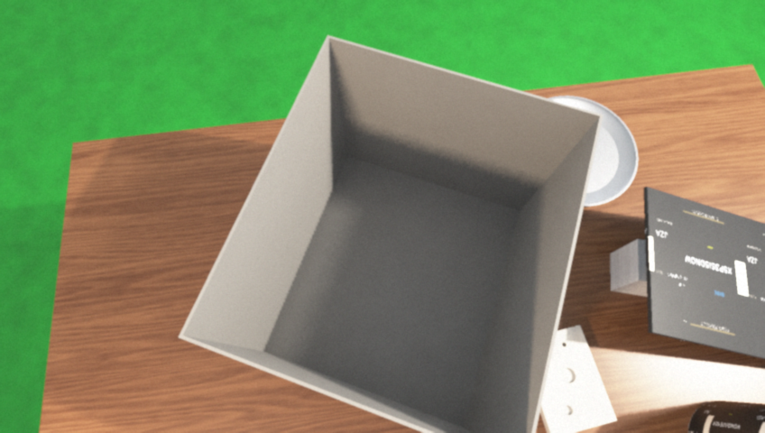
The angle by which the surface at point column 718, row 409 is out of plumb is 0°.
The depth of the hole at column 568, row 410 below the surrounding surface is 3 mm.
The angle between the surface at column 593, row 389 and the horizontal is 0°.
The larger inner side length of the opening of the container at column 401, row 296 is 226 mm.
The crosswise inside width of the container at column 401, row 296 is 201 mm.
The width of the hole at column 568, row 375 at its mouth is 14 mm.
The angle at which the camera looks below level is 70°.
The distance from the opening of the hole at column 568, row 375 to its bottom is 3 mm.
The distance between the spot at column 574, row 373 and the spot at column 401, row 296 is 178 mm.
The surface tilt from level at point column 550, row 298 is 90°.
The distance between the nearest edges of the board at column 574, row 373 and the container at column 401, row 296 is 27 mm.
